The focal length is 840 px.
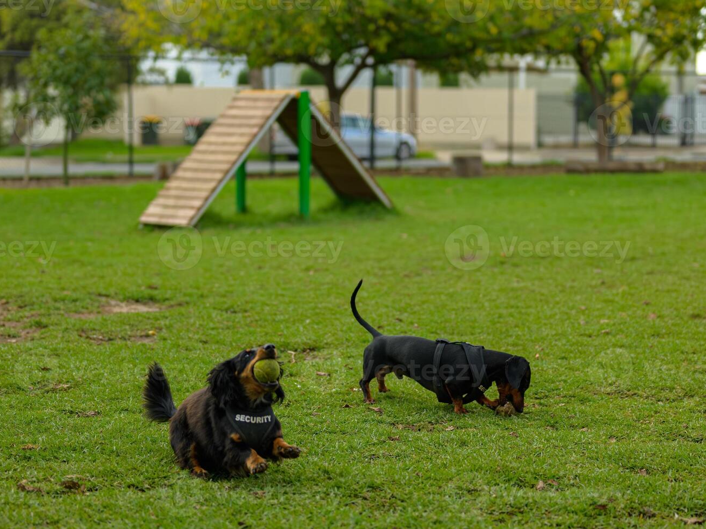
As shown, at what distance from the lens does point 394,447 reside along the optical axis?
4689mm

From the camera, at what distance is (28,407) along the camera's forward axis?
17.4 feet

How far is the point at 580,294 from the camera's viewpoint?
343 inches

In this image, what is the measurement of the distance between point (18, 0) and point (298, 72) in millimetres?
14705

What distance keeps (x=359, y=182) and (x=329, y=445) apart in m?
10.0

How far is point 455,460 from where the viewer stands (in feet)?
14.7

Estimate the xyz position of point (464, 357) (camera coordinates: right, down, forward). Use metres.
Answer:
(0.67, 0.56, 5.04)

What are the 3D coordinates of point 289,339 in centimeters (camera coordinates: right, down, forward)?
(-52, 62, 692)

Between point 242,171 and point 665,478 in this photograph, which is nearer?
point 665,478

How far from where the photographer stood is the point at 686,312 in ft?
25.7

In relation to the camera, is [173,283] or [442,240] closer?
[173,283]

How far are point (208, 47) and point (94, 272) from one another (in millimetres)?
12685

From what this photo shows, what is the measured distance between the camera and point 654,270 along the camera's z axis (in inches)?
383

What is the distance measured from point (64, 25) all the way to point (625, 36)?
63.1 ft

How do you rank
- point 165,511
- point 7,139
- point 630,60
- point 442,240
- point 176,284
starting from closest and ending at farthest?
point 165,511
point 176,284
point 442,240
point 7,139
point 630,60

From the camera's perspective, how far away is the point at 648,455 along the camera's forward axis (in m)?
4.57

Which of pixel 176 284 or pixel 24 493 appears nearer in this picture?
pixel 24 493

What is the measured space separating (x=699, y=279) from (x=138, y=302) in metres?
6.01

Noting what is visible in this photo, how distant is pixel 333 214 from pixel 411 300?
6.17 meters

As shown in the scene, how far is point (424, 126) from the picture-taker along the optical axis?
3816 cm

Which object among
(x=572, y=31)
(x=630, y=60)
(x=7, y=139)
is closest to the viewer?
(x=572, y=31)

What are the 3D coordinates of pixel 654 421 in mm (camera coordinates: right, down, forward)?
(1861, 969, 5163)

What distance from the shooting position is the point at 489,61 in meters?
24.0
